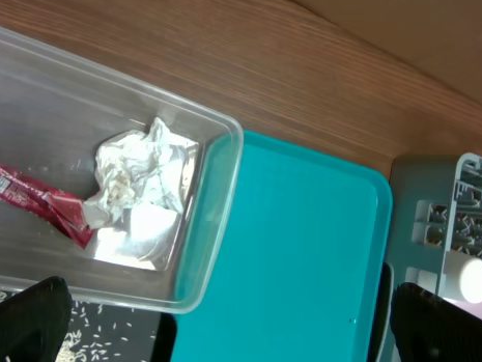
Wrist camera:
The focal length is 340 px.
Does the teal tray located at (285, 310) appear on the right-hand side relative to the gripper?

Yes.

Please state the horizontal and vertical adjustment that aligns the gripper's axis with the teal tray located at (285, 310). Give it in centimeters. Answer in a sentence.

The in-plane displacement from the gripper axis to the teal tray located at (285, 310) amounts to 7.2 centimetres right and 29.1 centimetres down.

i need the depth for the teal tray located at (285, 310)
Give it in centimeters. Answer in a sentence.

The photo places the teal tray located at (285, 310) at a depth of 45.4 centimetres.

